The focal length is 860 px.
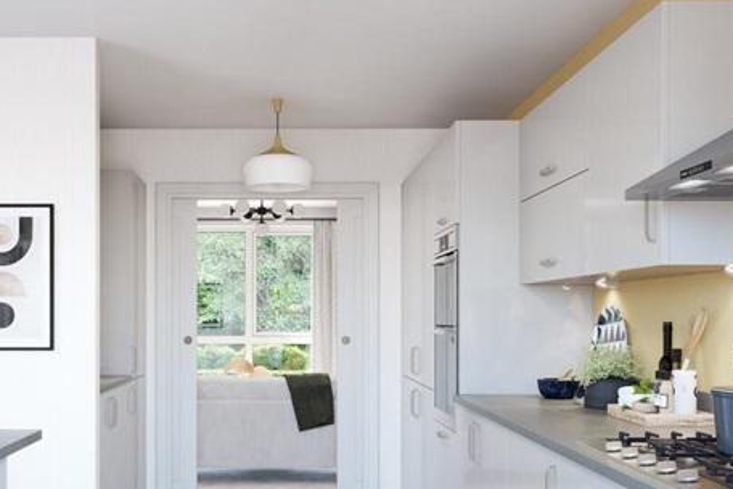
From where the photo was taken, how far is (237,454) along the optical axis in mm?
6328

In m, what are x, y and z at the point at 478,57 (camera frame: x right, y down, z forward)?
(0.49, -0.83, 4.15)

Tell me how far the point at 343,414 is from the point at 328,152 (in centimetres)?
167

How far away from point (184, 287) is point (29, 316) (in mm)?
1857

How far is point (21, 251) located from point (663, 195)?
258 centimetres

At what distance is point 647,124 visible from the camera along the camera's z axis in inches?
105

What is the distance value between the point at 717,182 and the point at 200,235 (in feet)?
26.4

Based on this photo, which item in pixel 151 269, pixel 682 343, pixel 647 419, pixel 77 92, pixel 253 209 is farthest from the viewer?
pixel 253 209

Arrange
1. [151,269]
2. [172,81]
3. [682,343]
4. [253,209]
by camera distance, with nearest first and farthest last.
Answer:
[682,343] < [172,81] < [151,269] < [253,209]

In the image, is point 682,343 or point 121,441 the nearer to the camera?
point 682,343

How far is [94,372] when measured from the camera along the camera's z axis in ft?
12.0

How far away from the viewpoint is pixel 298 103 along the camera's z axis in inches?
194

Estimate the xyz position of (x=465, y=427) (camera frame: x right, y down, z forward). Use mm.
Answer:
(401, 756, 3550)

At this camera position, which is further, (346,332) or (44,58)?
(346,332)

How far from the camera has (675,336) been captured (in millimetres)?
3219

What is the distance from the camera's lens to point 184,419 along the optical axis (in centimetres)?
540

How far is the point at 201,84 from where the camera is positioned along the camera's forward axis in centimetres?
450

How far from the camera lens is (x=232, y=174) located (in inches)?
217

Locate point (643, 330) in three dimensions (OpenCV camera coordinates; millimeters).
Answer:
(1087, 353, 3537)

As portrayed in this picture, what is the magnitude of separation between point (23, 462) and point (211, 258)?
6391 mm

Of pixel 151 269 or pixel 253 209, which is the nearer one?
pixel 151 269

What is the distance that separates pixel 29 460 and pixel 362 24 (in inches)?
91.1

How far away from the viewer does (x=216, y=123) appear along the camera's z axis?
5343mm
